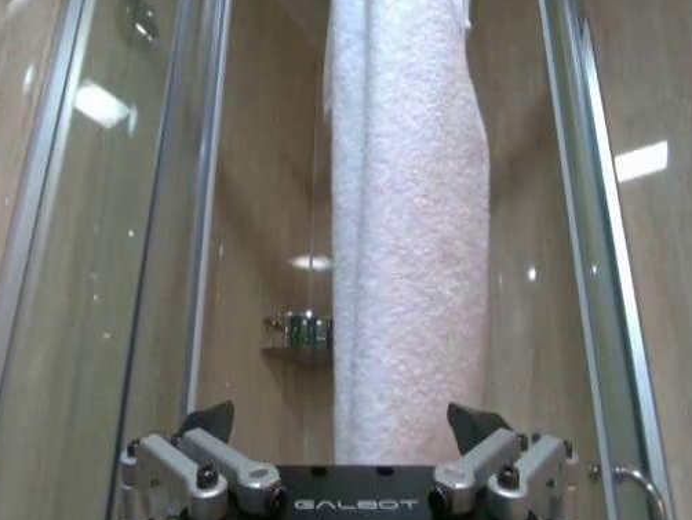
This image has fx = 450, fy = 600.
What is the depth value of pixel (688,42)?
103.7 cm
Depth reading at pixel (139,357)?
49.2 cm
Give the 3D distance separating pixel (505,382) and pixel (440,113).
84.6 cm
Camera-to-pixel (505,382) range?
108.3 cm
